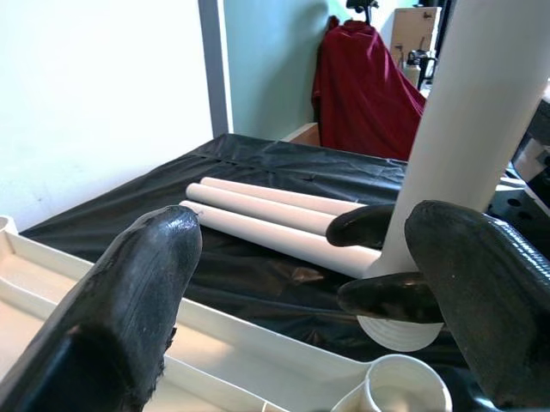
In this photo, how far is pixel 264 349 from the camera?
0.279m

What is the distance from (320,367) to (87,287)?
234 millimetres

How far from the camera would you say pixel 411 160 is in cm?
14.7

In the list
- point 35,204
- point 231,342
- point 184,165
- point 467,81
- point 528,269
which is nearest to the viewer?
point 528,269

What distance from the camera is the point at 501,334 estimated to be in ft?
0.213

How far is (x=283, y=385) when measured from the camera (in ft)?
0.836

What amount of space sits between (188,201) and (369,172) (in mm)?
338

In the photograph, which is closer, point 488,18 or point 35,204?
point 488,18

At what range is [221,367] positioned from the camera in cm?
27.1

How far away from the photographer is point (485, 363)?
2.72 inches

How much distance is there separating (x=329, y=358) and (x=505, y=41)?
0.224 m

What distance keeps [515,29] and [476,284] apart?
86 millimetres

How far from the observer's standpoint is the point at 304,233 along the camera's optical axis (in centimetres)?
40.0

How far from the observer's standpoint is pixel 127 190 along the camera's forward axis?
618 mm

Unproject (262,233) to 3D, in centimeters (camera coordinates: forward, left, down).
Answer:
(41.8, 2.0, 3.1)

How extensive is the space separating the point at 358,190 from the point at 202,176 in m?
0.302

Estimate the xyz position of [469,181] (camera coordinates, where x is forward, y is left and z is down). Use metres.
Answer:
(0.131, -0.072, -0.010)

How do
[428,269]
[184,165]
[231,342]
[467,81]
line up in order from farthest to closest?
1. [184,165]
2. [231,342]
3. [467,81]
4. [428,269]

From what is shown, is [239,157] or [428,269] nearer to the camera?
[428,269]

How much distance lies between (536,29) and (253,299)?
29.9 cm

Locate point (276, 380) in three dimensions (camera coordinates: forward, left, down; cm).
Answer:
(26.0, 0.2, 13.0)

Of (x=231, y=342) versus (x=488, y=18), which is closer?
(x=488, y=18)

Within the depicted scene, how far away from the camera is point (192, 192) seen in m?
0.557
